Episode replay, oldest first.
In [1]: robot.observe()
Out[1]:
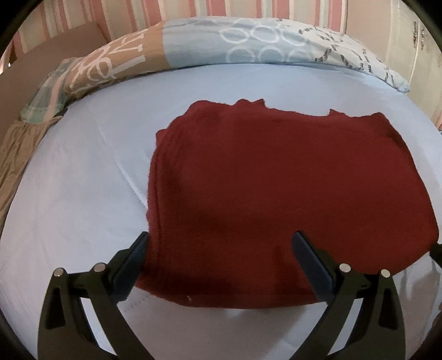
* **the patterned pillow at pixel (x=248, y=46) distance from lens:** 406 mm
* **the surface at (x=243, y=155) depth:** 173 mm
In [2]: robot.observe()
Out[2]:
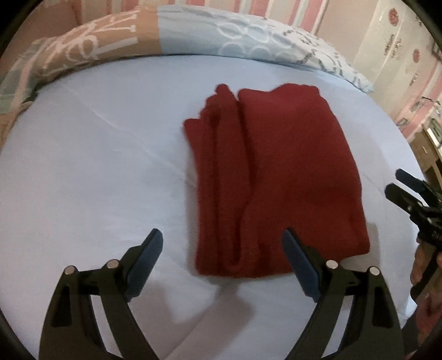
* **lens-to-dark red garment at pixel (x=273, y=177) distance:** 165 mm
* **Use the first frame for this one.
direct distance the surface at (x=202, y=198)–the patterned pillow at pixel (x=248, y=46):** 518 mm
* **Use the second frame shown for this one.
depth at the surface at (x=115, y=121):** 245 mm
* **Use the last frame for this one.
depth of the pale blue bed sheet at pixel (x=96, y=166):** 196 mm
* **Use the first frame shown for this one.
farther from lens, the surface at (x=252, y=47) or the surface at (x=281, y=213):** the surface at (x=252, y=47)
